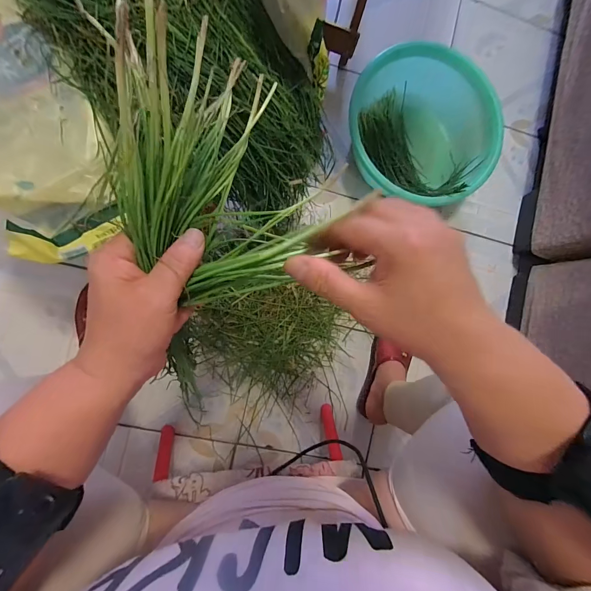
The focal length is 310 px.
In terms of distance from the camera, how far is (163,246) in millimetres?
204

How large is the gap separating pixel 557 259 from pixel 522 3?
2.207 feet

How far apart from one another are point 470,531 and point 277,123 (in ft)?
1.601

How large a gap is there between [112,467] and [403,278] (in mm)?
709

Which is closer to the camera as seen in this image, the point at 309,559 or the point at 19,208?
the point at 309,559

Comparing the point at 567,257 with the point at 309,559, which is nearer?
the point at 309,559

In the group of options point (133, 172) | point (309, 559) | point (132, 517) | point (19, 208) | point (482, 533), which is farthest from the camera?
point (19, 208)

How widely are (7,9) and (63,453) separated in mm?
540

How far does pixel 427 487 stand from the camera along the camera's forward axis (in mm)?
304

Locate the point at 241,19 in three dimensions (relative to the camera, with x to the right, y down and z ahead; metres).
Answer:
(-0.071, -0.361, 0.405)

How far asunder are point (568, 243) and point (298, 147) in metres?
0.588

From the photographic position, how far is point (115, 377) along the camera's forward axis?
197mm

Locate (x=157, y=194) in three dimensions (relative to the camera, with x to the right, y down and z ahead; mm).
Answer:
(-82, -60, 185)

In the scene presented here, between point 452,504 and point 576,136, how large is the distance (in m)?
0.769

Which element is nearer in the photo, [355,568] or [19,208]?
[355,568]

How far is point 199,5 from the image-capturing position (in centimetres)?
37.6

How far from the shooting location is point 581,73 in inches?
25.73

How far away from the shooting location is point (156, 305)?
192 mm

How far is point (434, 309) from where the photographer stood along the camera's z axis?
170 millimetres

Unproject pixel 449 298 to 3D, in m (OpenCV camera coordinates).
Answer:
(0.083, 0.001, 0.168)

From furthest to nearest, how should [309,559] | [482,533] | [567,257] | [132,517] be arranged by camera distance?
1. [567,257]
2. [132,517]
3. [482,533]
4. [309,559]

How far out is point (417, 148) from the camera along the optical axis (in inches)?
29.45

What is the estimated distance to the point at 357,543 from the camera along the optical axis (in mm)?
203
